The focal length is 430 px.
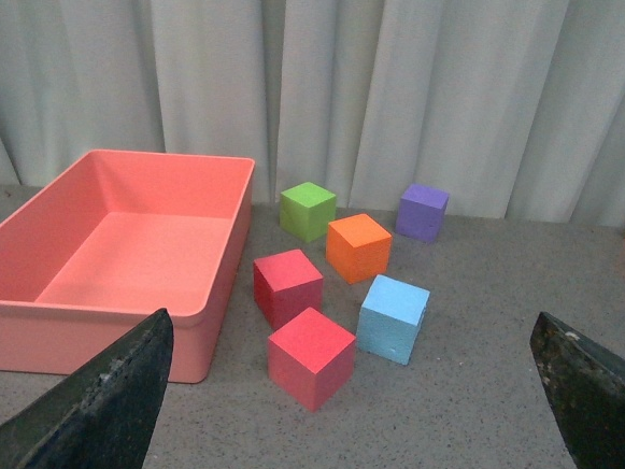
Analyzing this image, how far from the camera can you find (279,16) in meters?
0.596

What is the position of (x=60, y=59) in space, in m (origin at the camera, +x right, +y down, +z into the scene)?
(-0.381, -0.265, 0.649)

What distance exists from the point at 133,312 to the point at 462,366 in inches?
13.01

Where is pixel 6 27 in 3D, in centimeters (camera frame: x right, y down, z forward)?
(-44.6, -30.2, 62.7)

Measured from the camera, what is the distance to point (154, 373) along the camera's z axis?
0.087 m

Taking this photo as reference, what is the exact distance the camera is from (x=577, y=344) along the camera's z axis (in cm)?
8.5

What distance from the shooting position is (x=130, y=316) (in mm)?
350

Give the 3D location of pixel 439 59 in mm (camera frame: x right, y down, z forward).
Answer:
(180, -247, 614)

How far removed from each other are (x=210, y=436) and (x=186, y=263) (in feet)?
0.858

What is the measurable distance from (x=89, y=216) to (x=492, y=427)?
57.4cm

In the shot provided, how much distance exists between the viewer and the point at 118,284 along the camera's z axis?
52.8 cm

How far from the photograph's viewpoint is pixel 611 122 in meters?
0.644

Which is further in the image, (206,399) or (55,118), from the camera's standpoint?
(55,118)

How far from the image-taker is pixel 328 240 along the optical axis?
22.86 inches

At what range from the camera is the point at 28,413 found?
2.56 inches

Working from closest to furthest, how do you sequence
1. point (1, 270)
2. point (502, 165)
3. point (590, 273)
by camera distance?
1. point (1, 270)
2. point (590, 273)
3. point (502, 165)

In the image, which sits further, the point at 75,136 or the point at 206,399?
the point at 75,136

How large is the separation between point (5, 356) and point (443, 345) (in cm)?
44.2

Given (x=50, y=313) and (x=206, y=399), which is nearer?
(x=50, y=313)

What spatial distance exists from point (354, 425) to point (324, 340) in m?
0.081

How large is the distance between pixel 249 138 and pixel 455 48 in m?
0.325

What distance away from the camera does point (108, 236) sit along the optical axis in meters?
0.617

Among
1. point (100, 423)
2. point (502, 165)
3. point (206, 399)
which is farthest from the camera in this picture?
point (502, 165)
